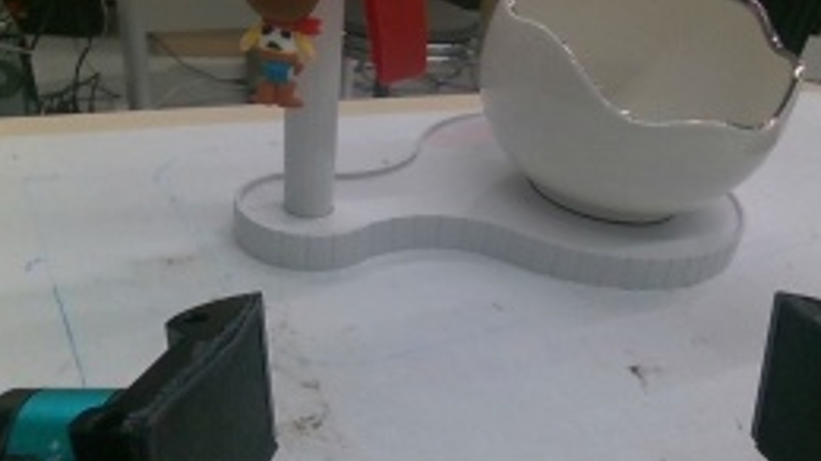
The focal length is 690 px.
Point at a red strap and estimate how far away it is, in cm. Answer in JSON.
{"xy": [393, 4], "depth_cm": 22.2}
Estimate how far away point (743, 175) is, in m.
0.29
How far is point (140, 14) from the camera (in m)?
1.50
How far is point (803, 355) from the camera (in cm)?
9.4
